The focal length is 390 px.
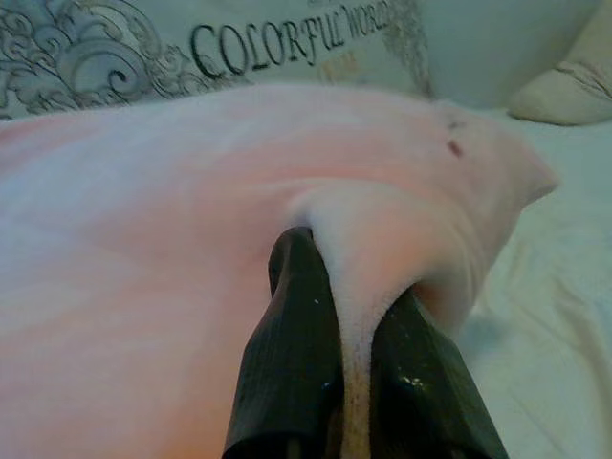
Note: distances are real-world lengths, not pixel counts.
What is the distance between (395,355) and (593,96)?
1087 mm

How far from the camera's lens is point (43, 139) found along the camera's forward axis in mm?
176

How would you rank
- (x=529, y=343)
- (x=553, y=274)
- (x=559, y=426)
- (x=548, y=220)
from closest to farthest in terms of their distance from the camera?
(x=559, y=426), (x=529, y=343), (x=553, y=274), (x=548, y=220)

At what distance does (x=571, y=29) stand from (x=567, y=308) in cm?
85.3

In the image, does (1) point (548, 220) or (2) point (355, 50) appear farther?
(2) point (355, 50)

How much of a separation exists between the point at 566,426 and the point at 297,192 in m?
0.32

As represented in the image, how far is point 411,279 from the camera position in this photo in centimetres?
7.0

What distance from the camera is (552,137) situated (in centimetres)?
82.6

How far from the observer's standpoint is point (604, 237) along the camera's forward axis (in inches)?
19.75

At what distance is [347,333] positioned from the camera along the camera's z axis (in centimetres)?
6.3

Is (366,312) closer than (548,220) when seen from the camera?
Yes

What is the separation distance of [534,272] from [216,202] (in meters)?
0.45

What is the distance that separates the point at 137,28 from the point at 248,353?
1.453 feet

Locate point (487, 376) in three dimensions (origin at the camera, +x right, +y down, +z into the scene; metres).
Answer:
(0.165, 0.129, 0.348)

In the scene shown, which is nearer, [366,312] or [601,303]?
[366,312]

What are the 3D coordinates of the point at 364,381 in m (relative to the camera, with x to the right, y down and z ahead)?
(0.010, 0.023, 0.061)

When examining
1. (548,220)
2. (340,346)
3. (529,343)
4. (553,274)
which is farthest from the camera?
(548,220)

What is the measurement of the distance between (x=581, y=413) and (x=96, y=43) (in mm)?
530

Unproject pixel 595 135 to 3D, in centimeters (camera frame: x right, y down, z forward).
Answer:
(60.9, -20.0, 80.5)

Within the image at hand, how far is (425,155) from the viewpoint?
0.546ft

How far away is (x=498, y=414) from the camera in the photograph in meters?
0.32

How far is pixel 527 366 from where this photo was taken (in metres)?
0.35

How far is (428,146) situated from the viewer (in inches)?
6.80
